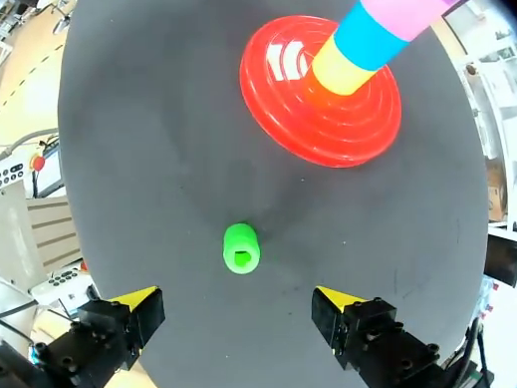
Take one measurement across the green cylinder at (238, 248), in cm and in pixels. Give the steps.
True size ≈ 2.2 cm
Endpoints: (223, 248), (259, 248)
Size in the image = 259 - 223 = 36 px
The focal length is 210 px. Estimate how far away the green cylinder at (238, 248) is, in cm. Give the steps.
Depth = focal length · true size / size in the image = 210 · 2.2 / 36 = 12.8 cm
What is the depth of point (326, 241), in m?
0.18
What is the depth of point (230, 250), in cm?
12.7
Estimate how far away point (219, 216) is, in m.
0.18
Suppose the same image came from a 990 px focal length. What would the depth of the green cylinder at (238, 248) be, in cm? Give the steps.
Depth = focal length · true size / size in the image = 990 · 2.2 / 36 = 60.5 cm
